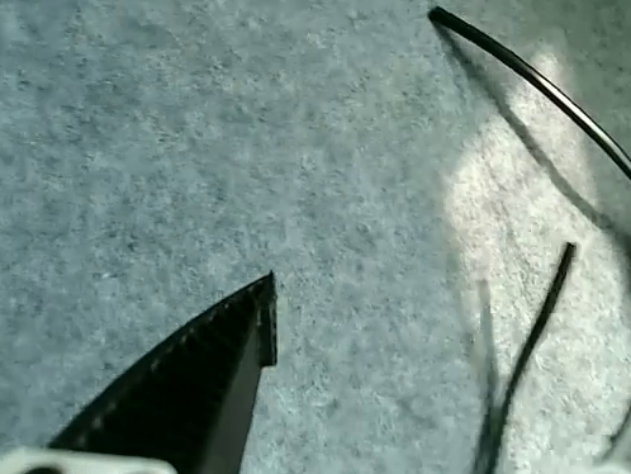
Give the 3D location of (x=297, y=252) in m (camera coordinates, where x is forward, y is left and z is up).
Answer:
(0.206, 0.007, -0.006)

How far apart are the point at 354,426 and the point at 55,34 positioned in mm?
168

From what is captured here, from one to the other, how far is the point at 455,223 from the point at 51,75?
15.4 centimetres

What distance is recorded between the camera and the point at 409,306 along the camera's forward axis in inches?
8.59

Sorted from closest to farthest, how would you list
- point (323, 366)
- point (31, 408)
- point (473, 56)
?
point (31, 408) < point (323, 366) < point (473, 56)

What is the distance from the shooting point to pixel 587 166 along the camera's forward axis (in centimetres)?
24.5

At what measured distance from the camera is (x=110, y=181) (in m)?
0.19

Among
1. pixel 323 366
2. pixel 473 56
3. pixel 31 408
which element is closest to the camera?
pixel 31 408

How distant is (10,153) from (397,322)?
144 mm

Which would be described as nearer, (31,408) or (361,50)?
(31,408)

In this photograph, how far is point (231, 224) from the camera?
19.9cm

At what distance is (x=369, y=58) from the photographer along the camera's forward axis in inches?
8.59

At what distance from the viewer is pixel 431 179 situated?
22.4 centimetres

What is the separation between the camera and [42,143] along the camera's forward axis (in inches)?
7.16

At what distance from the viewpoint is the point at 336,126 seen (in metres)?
0.21

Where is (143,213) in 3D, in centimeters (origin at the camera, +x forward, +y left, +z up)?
(19.0, 5.7, 0.8)

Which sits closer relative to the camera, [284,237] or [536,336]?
[284,237]

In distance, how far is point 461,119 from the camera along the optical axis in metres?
0.23

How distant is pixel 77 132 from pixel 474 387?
0.560 feet

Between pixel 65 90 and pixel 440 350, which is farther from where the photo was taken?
pixel 440 350

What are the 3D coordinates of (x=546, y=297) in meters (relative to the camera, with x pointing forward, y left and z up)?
(0.236, -0.094, -0.024)

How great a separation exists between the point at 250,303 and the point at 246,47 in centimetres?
11.5

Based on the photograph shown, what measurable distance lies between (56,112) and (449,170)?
5.67 inches
